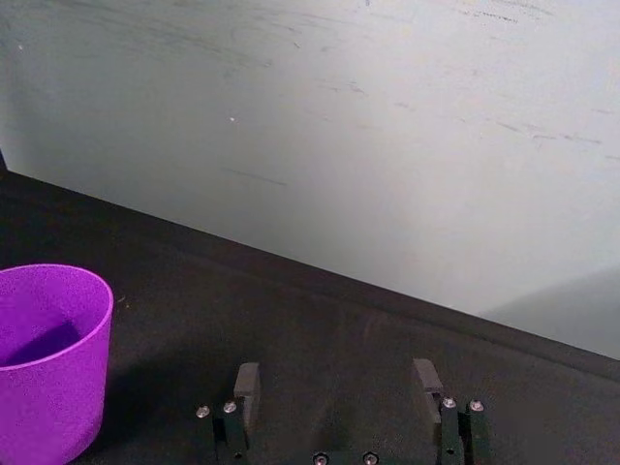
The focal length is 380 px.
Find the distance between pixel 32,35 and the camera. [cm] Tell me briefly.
The depth of pixel 32,35 is 67.5 cm.
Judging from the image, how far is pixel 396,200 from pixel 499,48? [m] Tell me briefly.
Between pixel 396,200 and pixel 499,48, the distance is 0.264 m.
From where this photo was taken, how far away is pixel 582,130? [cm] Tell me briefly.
From the viewpoint of this photo, pixel 582,130 is 54.5 cm away.
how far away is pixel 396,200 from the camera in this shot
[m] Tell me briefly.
Along the camera's viewing axis, pixel 396,200 is 0.655 m out.
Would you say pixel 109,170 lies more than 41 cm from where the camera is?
yes
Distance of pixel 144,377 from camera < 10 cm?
no
